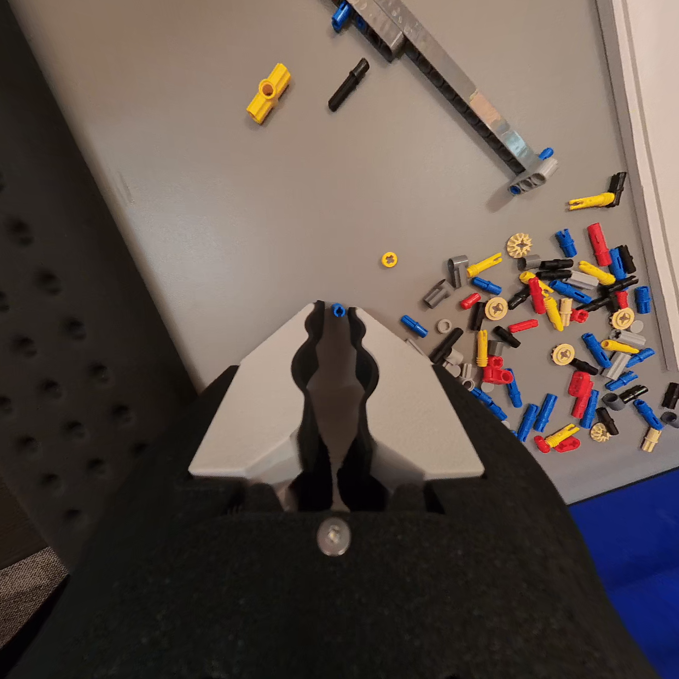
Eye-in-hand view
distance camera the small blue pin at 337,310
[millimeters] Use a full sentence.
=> Looking through the camera, the small blue pin at 337,310 is about 150 millimeters away.
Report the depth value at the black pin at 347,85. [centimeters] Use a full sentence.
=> Looking through the camera, the black pin at 347,85 is about 12.9 centimeters away.
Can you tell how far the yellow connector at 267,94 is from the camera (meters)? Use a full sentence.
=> The distance from the camera to the yellow connector at 267,94 is 0.133 meters.
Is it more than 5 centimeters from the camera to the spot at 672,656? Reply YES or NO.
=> YES.
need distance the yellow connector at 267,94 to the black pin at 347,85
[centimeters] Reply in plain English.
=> Straight-line distance, the yellow connector at 267,94 to the black pin at 347,85: 3.7 centimeters.
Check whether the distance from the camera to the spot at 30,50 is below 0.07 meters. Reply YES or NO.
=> NO.
